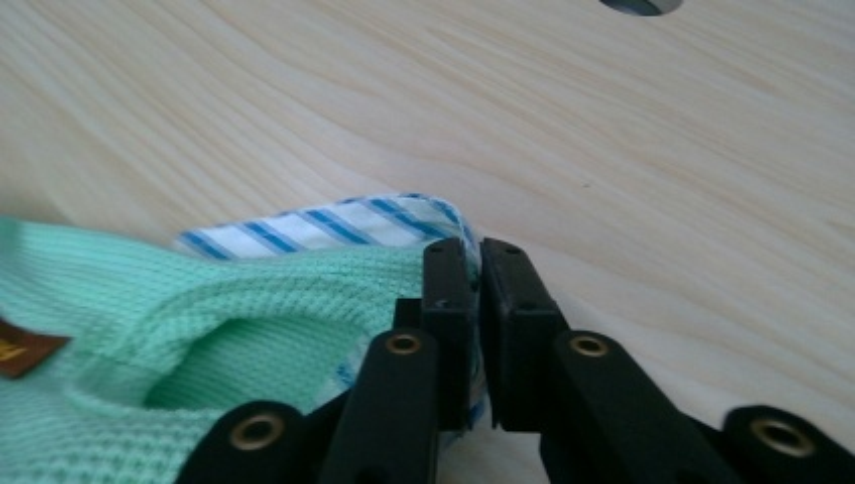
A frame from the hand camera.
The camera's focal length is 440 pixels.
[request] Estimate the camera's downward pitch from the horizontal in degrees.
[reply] approximately 62°
